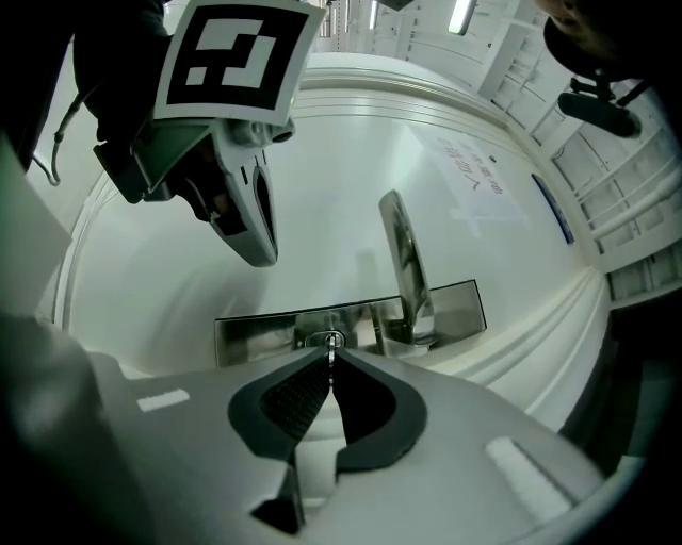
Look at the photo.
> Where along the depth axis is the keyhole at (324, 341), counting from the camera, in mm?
141 mm
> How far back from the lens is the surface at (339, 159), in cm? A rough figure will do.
24 cm
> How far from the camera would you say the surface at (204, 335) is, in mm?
145 mm
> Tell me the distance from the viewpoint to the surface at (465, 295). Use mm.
172 mm
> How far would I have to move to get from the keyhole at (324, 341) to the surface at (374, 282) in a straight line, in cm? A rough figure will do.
8 cm
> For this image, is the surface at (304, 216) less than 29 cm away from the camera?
yes
